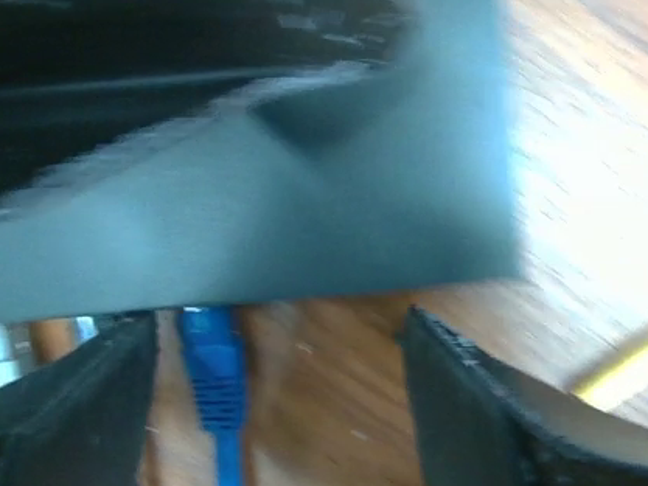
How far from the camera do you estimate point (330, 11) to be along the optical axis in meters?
0.087

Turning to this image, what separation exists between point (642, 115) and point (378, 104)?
2.49 inches

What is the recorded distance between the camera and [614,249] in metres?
0.146

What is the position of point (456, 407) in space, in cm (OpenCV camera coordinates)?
(2.2, 2.8, 10.4)

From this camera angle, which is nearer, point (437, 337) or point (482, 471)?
point (482, 471)

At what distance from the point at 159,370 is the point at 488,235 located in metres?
0.094

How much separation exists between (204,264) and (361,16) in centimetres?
6.3

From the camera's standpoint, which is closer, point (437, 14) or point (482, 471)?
point (482, 471)

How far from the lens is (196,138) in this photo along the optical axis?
0.418 ft

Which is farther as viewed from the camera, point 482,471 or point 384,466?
point 384,466

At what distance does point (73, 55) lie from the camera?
6.4 centimetres

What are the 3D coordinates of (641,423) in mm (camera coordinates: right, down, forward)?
(76, 43, 151)

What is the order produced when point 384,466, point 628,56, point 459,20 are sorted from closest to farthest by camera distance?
point 459,20 → point 628,56 → point 384,466

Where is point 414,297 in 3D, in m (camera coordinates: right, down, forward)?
(0.022, 0.013, 0.153)

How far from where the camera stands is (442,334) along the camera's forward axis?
0.437 ft

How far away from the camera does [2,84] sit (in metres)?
0.060

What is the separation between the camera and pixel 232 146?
127 mm

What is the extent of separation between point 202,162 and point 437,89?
0.050 m

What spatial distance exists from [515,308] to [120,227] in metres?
0.095

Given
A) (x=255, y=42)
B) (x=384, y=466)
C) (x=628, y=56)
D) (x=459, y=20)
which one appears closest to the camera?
(x=255, y=42)

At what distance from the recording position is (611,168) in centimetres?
14.4

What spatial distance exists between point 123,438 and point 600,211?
116mm

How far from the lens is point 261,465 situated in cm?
16.4
